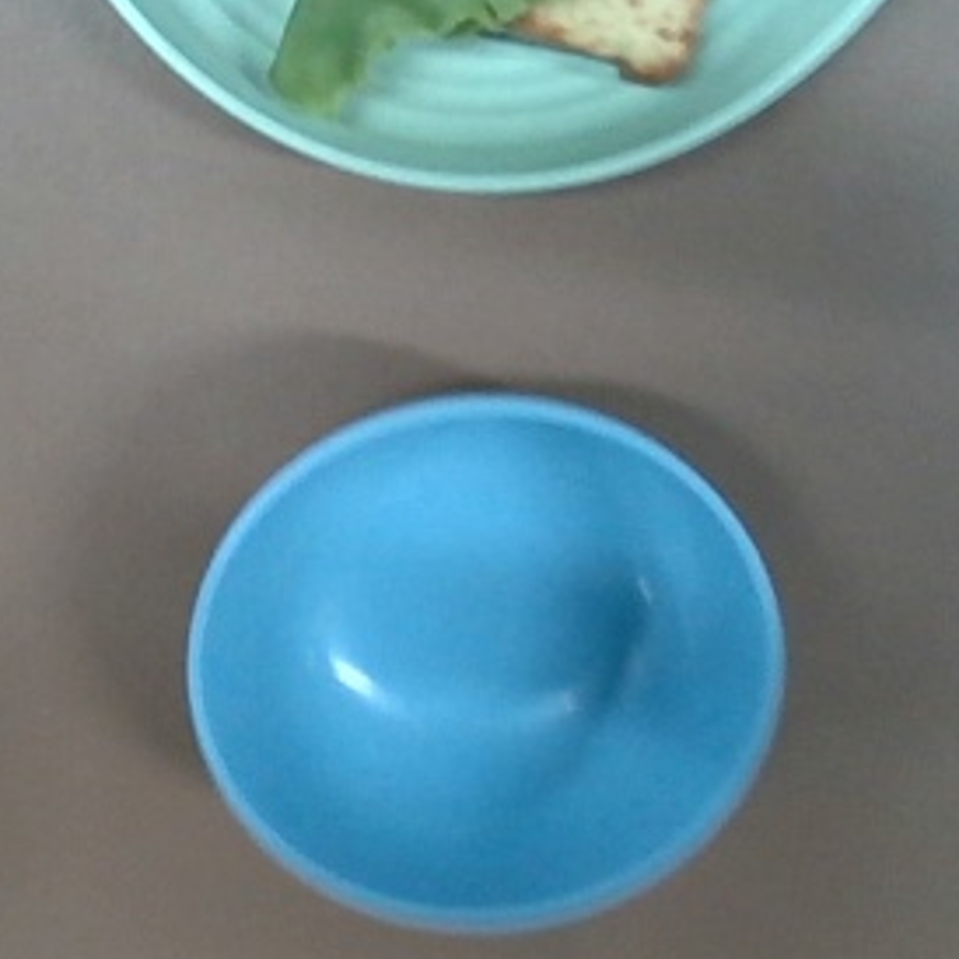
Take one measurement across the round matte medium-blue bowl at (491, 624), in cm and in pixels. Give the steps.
Physical span ≈ 13.6 cm
Edge pixels: (190, 665), (782, 665)
Span in the image = 782 - 190 = 592 px
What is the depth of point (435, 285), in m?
0.327
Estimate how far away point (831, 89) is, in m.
0.304
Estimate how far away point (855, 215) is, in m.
0.316
